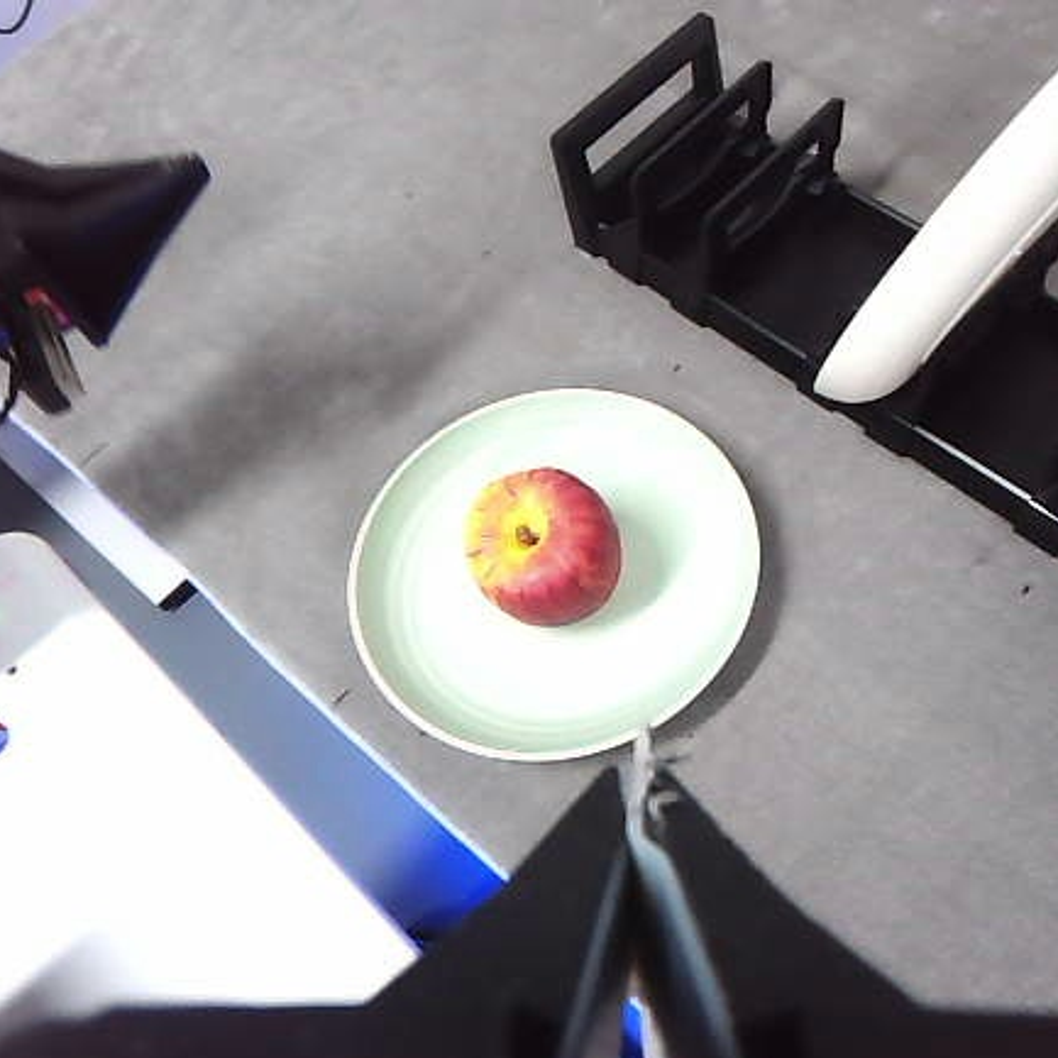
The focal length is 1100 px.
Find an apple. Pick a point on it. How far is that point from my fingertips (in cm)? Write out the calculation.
Where the fingertips would meet: at (636, 795), depth ≈ 13.4 cm
Apple: at (546, 550), depth ≈ 47.8 cm
Forward = object depth − fingertip depth = 47.8 − 13.4 = 34.4 cm
Right of the fingertips ≈ -4.0 cm
Down from the fingertips ≈ -4.0 cm
Straight-line distance = √(forward² + right² + down²) = √(34.4² + (-4.0)² + (-4.0)²) = 34.9 cm
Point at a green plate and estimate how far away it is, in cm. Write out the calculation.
Position in the image: (502, 685)
Opposite edges: (411, 717), (697, 431)
Span in pixels = √((697 − 411)² + (717 − 431)²) = 404 px
Physical span ≈ 19.8 cm
Distance from the camera = focal length × physical span ÷ span in pixels = 1100 × 19.8 ÷ 404 = 53.9 cm
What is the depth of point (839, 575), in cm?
52.7
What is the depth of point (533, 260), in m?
0.637
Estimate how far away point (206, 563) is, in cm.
57.2
